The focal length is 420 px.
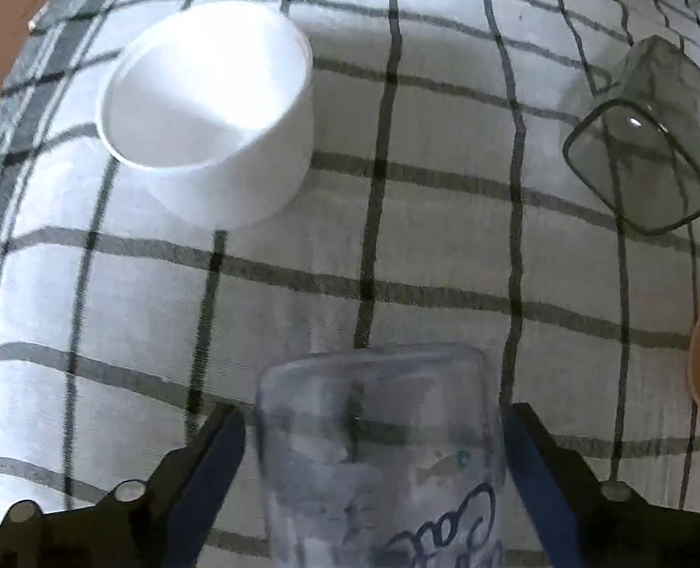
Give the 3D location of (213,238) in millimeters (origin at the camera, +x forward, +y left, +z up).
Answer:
(160, 55, 18)

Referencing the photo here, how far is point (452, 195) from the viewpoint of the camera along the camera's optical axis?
0.17 meters

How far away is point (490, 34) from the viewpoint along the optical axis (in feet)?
0.64

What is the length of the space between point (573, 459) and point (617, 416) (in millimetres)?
101

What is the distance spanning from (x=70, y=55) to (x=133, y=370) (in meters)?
0.20

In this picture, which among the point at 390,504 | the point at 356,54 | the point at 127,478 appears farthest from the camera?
the point at 356,54

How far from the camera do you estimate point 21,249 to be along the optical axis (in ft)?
0.51

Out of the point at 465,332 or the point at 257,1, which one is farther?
the point at 257,1

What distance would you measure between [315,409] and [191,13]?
13.3cm

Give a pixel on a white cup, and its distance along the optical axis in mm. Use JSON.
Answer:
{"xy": [209, 113], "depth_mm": 140}

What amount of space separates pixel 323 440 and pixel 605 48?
28.0cm

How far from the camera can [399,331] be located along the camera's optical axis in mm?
155

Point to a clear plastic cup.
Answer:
[384,524]

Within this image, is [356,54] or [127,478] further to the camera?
[356,54]

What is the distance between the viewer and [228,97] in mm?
137

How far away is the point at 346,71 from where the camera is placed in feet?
0.59

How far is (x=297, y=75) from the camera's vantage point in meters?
0.11

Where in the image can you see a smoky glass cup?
(647, 140)

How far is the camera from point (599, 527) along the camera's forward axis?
59 millimetres

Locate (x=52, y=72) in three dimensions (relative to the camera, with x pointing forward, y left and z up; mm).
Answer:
(178, 181, 129)
